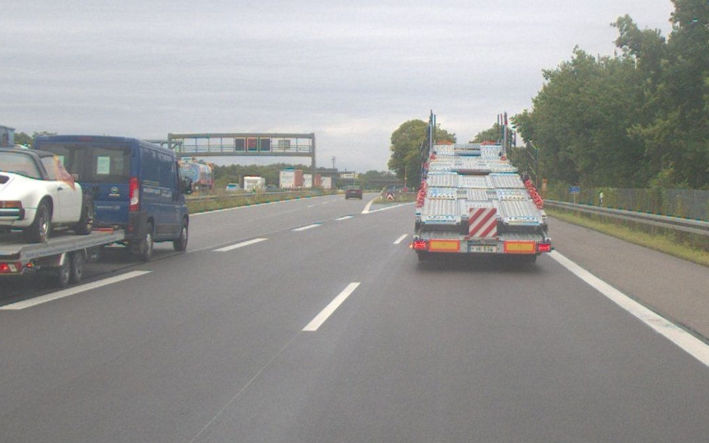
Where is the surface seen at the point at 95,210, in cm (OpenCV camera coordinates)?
(-444, -18, 1967)

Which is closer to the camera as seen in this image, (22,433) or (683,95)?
(22,433)

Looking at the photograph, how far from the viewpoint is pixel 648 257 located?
23.8m

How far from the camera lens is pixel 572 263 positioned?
21531mm

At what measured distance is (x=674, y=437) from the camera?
22.0 ft

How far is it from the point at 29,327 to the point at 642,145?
55026 millimetres

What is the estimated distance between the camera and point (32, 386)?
27.4 ft

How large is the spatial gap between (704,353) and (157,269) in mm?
11227

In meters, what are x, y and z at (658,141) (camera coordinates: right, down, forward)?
(15.55, -3.89, 55.74)

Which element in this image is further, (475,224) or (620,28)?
(620,28)

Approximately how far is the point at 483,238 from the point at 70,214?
712 cm

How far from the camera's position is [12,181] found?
14928mm

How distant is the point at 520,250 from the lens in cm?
1951

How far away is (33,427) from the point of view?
22.9 ft

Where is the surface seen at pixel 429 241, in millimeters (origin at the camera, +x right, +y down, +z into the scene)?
(1317, 329, 19475)

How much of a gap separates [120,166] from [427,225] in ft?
19.1

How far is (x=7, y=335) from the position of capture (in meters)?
11.1

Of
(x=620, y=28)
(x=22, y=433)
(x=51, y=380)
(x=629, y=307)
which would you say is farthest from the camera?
(x=620, y=28)

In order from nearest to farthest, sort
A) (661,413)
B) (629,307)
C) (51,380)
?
(661,413) → (51,380) → (629,307)

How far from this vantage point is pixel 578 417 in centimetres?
728

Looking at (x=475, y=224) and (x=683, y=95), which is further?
(x=683, y=95)

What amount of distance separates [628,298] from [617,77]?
63.2 meters

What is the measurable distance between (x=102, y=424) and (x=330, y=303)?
719 cm
